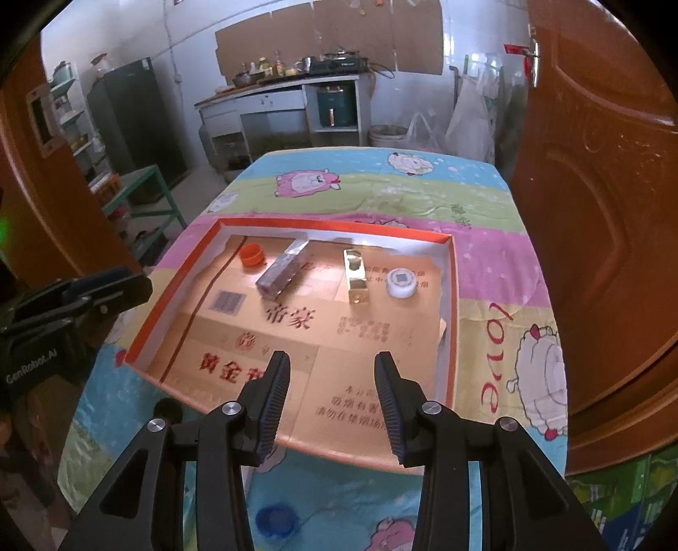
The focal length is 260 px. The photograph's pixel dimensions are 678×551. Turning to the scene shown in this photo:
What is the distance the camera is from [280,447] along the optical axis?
6.91 inches

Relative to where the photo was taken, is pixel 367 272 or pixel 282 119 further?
pixel 282 119

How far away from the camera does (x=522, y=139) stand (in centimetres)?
63.6

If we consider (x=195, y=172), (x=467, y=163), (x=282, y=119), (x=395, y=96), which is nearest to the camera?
(x=467, y=163)

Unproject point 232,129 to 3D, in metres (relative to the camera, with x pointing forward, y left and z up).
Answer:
(1.530, 0.733, 1.158)

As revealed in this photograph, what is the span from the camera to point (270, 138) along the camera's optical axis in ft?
5.822

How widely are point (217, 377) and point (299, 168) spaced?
1.354 feet

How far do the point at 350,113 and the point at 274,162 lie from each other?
47.58 inches

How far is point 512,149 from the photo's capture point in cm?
102.2

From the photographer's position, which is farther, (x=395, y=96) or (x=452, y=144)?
(x=395, y=96)

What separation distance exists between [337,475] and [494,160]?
4.859 feet

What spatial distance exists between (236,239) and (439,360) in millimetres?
296

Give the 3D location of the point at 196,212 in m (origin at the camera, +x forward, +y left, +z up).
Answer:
(1.729, 1.044, 0.594)

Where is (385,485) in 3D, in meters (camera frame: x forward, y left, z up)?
(0.148, -0.037, -0.141)

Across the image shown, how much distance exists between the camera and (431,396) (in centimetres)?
18.8

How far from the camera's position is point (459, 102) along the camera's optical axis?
1.036 m

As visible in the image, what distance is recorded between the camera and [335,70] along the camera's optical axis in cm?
107.0

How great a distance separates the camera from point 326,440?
178 mm

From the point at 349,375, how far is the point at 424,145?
3.891 ft

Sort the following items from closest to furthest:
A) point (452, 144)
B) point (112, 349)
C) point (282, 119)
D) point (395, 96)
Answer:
point (112, 349), point (452, 144), point (395, 96), point (282, 119)

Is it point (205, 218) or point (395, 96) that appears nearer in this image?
point (205, 218)

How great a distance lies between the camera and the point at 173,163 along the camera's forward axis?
7.007 feet

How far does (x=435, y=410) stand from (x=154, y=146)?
9.537 ft
